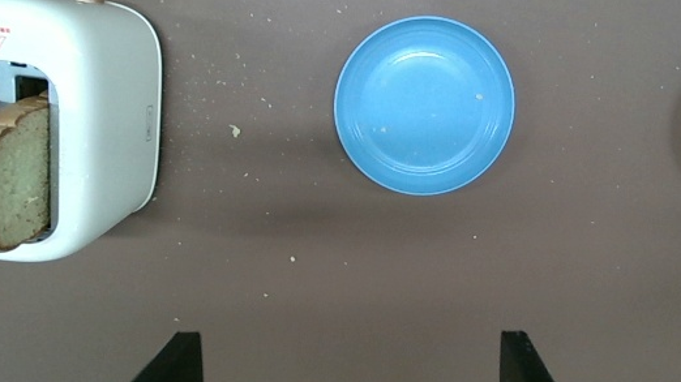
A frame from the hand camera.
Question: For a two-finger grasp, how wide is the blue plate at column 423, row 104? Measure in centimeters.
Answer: 20.2

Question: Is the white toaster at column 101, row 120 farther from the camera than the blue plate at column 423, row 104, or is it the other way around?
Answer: blue plate

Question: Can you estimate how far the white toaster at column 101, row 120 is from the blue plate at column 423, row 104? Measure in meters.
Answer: 0.320

